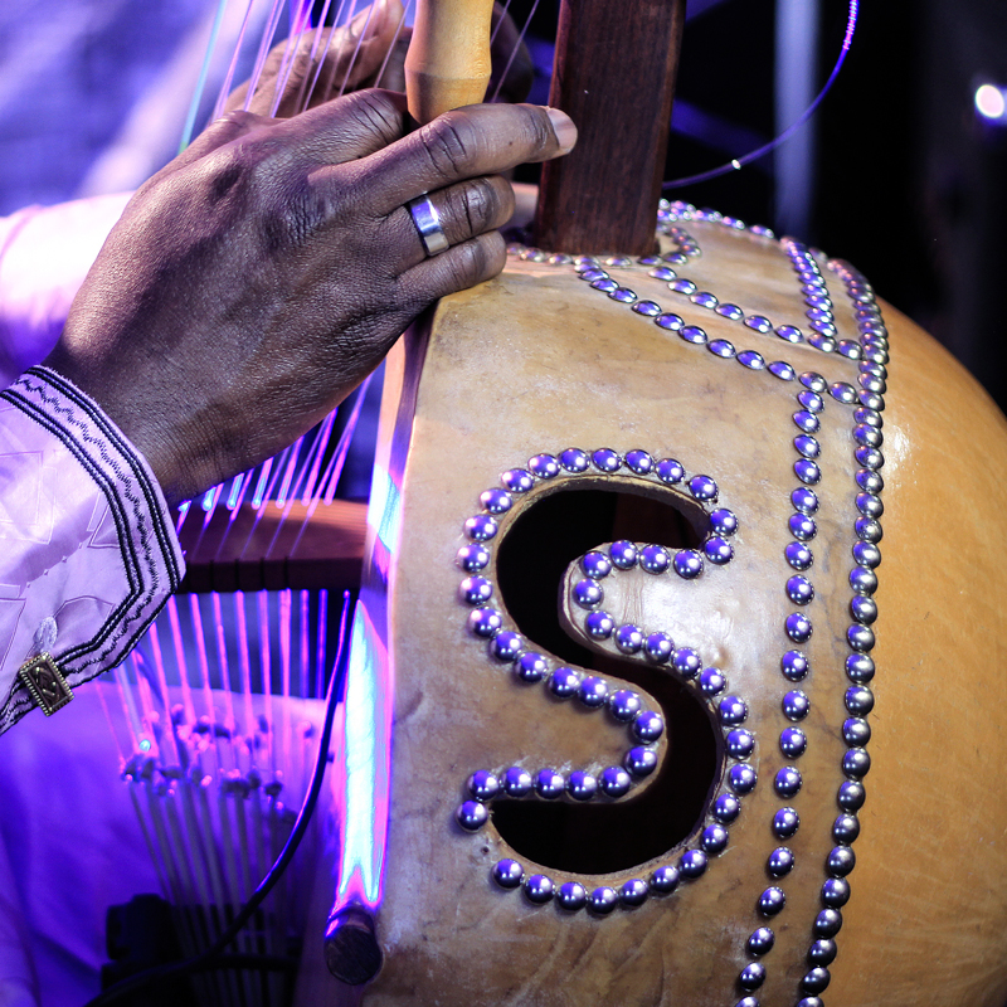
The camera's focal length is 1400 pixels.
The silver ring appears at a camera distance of 45.7 cm.
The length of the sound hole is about 15.0 cm.
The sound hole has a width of 6.9 cm.
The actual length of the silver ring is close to 2.0 cm.
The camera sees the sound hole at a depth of 54.2 cm.
